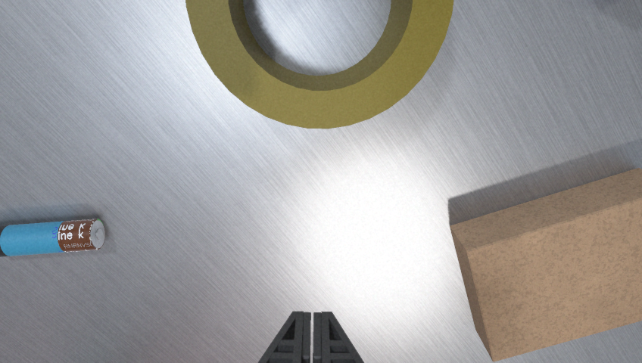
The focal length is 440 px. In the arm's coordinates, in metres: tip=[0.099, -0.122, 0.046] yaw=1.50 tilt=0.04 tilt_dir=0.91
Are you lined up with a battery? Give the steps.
Battery: pixel (51, 237)
Going straight down, the gripper lands at: (307, 180)
Error right in the image ≈ -0.145 m
Error up in the image ≈ -0.028 m
Image right, in the arm's axes = (cos(yaw), sin(yaw)) = (cos(1.50), sin(1.50)) = (0.071, 0.997)
Image up, in the arm's axes = (-sin(yaw), cos(yaw)) = (-0.997, 0.071)
Move = error right × image right + error up × image up = -0.145 × (0.071, 0.997) + (-0.028) × (-0.997, 0.071) = (0.018, -0.147) m
Goal = tip + move = (0.099, -0.122) + (0.018, -0.147) = (0.117, -0.269) m
Distance to move = √(0.018² + (-0.147)²) = 0.148 m
Lined up (within 0.02 m)? 0.148 ≥ 0.02, so no
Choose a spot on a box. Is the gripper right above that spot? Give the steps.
Box: pixel (555, 266)
Going straight down, the gripper lands at: (307, 180)
Error right in the image ≈ 0.142 m
Error up in the image ≈ -0.041 m
Image right, in the arm's axes = (cos(yaw), sin(yaw)) = (cos(1.50), sin(1.50)) = (0.071, 0.997)
Image up, in the arm's axes = (-sin(yaw), cos(yaw)) = (-0.997, 0.071)
Move = error right × image right + error up × image up = 0.142 × (0.071, 0.997) + (-0.041) × (-0.997, 0.071) = (0.051, 0.139) m
Goal = tip + move = (0.099, -0.122) + (0.051, 0.139) = (0.150, 0.017) m
Distance to move = √(0.051² + 0.139²) = 0.148 m
Lined up (within 0.02 m)? 0.148 ≥ 0.02, so no
